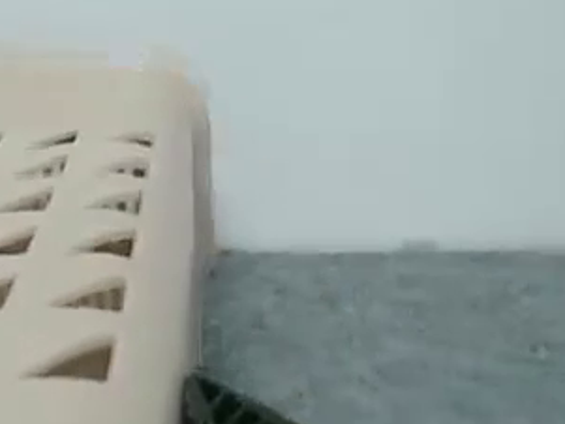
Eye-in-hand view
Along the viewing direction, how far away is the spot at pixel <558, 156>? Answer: It's 12.5in away.
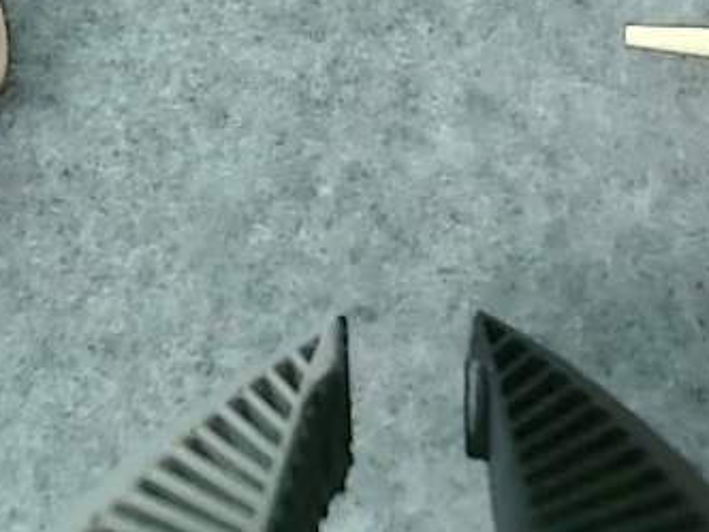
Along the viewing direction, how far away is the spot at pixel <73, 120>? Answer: It's 8.0in away.
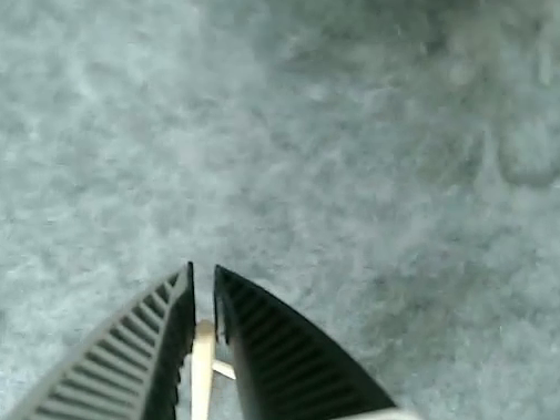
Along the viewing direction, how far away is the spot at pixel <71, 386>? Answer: It's 3.3in away.
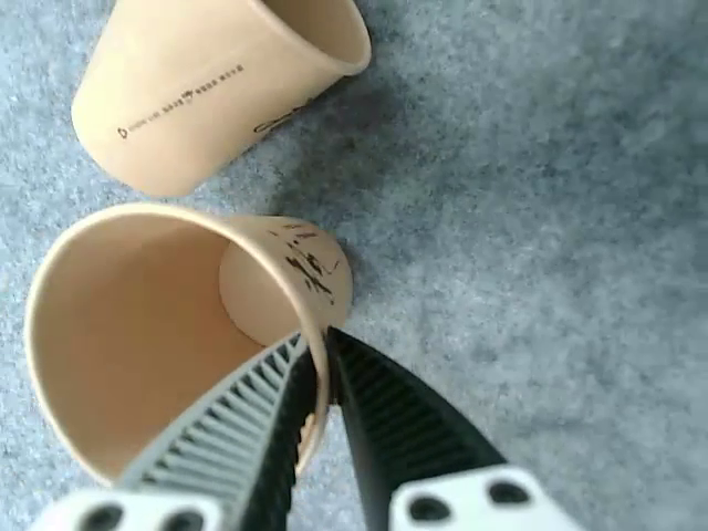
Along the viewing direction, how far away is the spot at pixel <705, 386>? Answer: It's 6.9in away.
